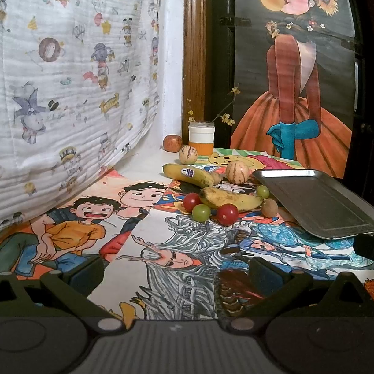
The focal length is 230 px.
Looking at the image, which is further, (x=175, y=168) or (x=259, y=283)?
(x=175, y=168)

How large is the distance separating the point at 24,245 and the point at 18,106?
6.32 inches

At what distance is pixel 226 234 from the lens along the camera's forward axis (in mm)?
283

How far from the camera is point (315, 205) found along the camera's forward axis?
14.98 inches

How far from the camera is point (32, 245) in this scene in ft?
0.696

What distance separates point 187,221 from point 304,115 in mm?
866

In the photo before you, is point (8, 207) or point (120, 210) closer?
point (8, 207)

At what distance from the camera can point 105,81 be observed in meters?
0.348

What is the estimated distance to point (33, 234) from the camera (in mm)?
231

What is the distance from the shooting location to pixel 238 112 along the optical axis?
94.5 cm

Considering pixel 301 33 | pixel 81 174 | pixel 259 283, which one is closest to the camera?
pixel 259 283

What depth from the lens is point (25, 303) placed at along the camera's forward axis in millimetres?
56

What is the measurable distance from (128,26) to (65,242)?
1.377ft

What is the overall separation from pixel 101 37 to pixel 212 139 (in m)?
0.466

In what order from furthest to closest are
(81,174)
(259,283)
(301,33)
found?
(301,33)
(81,174)
(259,283)

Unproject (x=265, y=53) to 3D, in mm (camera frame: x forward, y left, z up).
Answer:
(830, -350, 588)

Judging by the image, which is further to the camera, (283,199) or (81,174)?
(283,199)

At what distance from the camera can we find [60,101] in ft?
0.838

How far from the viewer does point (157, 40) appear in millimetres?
551

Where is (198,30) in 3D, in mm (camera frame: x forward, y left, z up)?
(664, -45, 554)

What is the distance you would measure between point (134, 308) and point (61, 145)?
0.764ft

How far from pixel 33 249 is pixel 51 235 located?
3.5cm

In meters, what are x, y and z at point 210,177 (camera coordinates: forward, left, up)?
(0.430, -0.044, 0.017)
